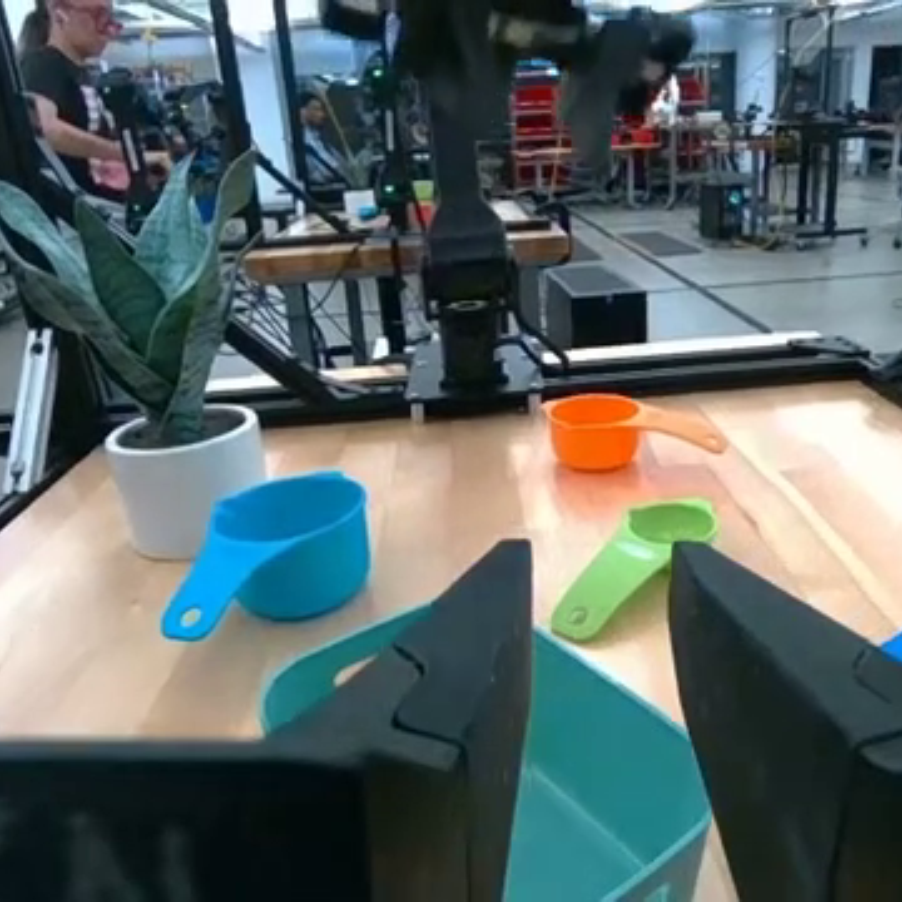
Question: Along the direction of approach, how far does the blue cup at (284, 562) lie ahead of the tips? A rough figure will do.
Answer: 281 mm.

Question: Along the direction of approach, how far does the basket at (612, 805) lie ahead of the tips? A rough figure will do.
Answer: 131 mm.

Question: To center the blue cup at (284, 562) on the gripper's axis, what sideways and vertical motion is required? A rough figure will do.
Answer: 141 mm left; 148 mm down.

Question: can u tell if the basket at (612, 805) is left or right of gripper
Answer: Right.

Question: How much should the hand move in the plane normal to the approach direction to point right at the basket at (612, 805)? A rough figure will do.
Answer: 18 mm right; 165 mm down.

